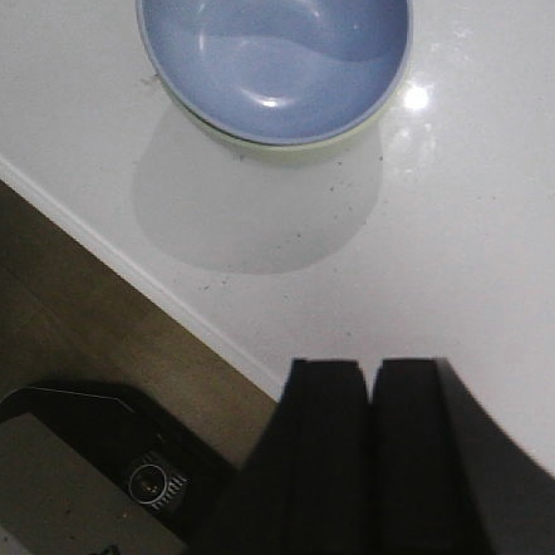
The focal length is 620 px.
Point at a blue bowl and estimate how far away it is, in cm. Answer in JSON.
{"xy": [280, 47], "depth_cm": 36.6}
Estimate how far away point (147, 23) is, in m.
0.296
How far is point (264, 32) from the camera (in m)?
0.366
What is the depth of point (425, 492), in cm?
8.2
